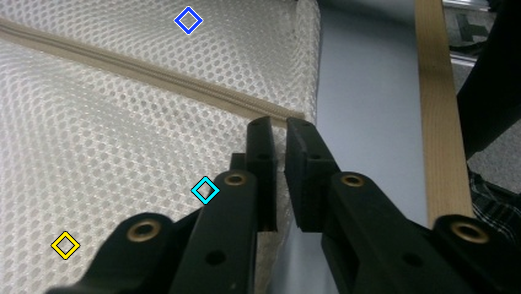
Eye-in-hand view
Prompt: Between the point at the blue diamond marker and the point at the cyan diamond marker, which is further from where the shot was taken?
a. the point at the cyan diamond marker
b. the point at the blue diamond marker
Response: b. the point at the blue diamond marker

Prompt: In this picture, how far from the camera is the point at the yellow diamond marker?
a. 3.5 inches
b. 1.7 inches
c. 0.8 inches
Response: a. 3.5 inches

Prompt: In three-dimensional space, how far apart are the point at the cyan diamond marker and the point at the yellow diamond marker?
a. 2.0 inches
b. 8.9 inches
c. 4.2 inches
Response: a. 2.0 inches

